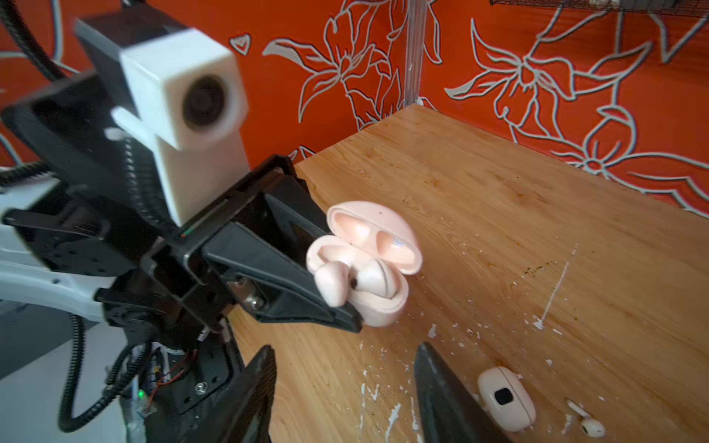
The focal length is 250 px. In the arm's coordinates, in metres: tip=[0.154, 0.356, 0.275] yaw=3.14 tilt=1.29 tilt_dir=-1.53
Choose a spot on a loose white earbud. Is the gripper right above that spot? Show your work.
Loose white earbud: at (591, 426)
Spot straight below the gripper: below the image
Error right in the image ≈ 0.222 m
Error up in the image ≈ 0.017 m
Image right, in the arm's axes = (cos(yaw), sin(yaw)) = (cos(3.14), sin(3.14)) = (-1.000, 0.002)
Image up, in the arm's axes = (-sin(yaw), cos(yaw)) = (-0.002, -1.000)
Move = error right × image right + error up × image up = 0.222 × (-1.000, 0.002) + 0.017 × (-0.002, -1.000) = (-0.222, -0.017) m
New position = tip + move = (0.154, 0.356) + (-0.222, -0.017) = (-0.068, 0.339) m
Distance to move = √((-0.222)² + (-0.017)²) = 0.223 m
Lined up (within 0.02 m)? 0.223 ≥ 0.02, so no
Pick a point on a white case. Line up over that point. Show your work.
White case: at (507, 398)
Spot straight below the gripper: below the image
Error right in the image ≈ 0.141 m
Error up in the image ≈ 0.037 m
Image right, in the arm's axes = (cos(yaw), sin(yaw)) = (cos(3.14), sin(3.14)) = (-1.000, 0.002)
Image up, in the arm's axes = (-sin(yaw), cos(yaw)) = (-0.002, -1.000)
Move = error right × image right + error up × image up = 0.141 × (-1.000, 0.002) + 0.037 × (-0.002, -1.000) = (-0.141, -0.037) m
New position = tip + move = (0.154, 0.356) + (-0.141, -0.037) = (0.013, 0.319) m
Distance to move = √((-0.141)² + (-0.037)²) = 0.146 m
Lined up before the move (within 0.02 m)? 0.146 ≥ 0.02, so no
